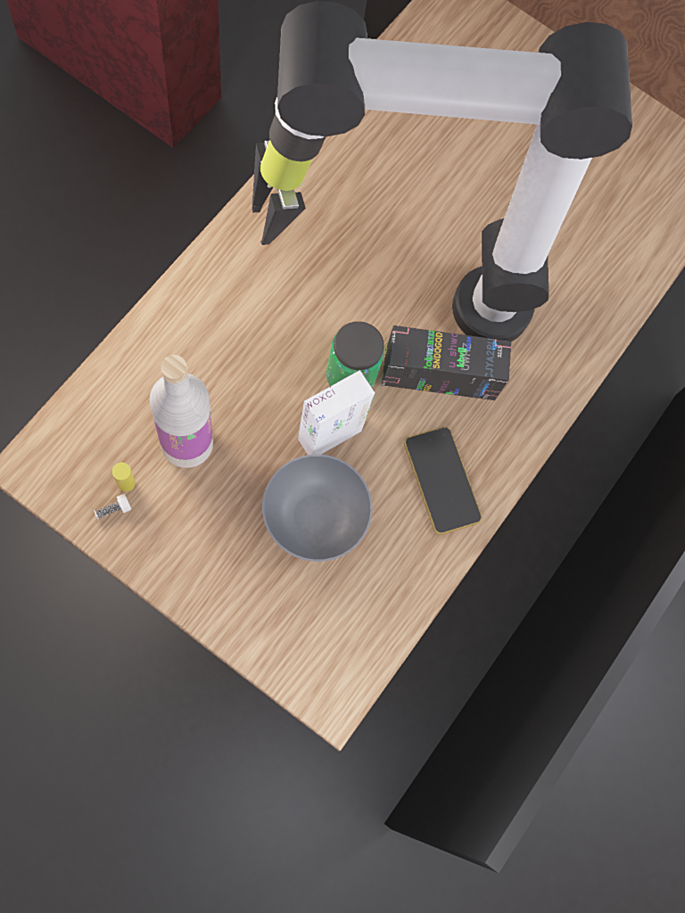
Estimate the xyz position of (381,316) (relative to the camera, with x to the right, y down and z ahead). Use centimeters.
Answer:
(6.0, -21.5, 160.7)

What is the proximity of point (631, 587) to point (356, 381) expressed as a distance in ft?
1.70

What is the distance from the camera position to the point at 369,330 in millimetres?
1465

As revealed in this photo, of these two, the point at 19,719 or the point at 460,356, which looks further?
the point at 19,719

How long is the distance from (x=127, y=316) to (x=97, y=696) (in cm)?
95.5

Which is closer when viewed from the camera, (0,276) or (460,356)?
(460,356)

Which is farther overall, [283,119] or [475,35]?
[475,35]

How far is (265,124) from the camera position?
2608 mm

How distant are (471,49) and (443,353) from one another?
494 mm

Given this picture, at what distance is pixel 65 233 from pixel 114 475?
4.033 feet

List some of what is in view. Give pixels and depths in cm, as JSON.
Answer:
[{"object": "box", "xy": [446, 363], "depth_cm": 149.7}, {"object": "bolt", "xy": [113, 507], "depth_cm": 146.5}]

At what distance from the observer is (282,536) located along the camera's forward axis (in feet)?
4.83

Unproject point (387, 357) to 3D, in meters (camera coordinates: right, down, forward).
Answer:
(0.066, -0.145, 1.534)

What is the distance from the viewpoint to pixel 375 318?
1605 millimetres

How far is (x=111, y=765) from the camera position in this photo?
2143 mm

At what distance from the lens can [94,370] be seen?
5.054 ft

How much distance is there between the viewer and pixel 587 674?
142.2 centimetres

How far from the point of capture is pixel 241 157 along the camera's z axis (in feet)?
8.45
